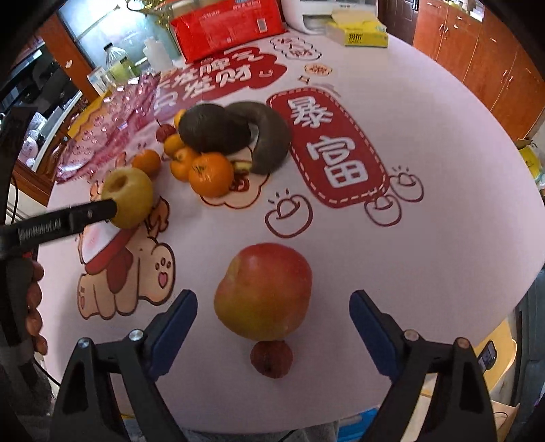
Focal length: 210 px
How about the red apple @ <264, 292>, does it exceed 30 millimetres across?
yep
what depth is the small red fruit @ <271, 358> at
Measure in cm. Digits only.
12.8
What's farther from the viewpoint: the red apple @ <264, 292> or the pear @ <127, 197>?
pear
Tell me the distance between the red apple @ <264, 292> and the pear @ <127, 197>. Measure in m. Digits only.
0.168
